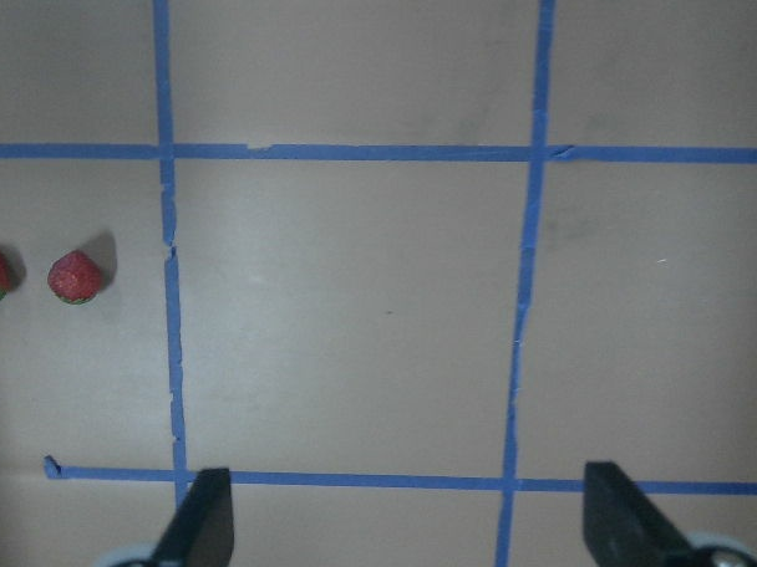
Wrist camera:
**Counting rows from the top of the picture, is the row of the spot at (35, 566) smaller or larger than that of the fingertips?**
Larger.

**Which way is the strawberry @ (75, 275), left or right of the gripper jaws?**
Left.

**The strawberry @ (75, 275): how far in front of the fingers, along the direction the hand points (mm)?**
217 mm.

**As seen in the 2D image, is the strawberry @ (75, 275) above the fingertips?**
Yes.

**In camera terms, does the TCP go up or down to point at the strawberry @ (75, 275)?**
Up.

